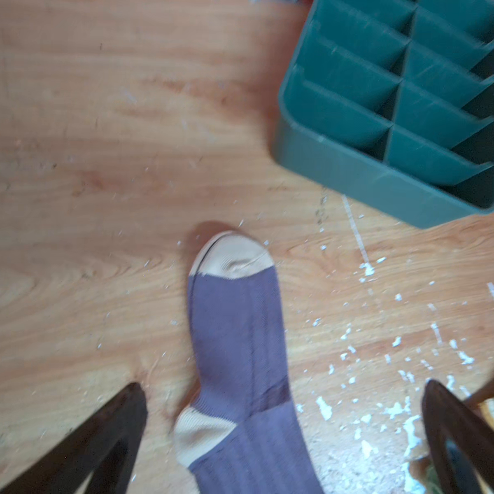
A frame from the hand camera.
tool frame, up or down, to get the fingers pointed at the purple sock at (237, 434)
down
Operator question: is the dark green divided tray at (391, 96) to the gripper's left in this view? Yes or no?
no
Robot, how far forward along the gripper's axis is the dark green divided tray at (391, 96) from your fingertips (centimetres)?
28.8
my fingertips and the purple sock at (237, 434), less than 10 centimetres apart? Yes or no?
no
